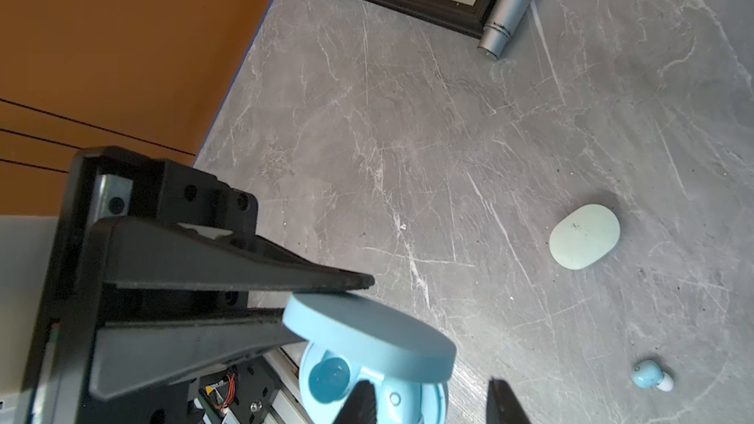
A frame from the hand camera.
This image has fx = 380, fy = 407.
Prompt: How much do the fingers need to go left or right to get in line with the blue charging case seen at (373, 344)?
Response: 0.015 m to the left

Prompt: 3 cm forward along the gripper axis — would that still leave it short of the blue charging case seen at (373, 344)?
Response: no

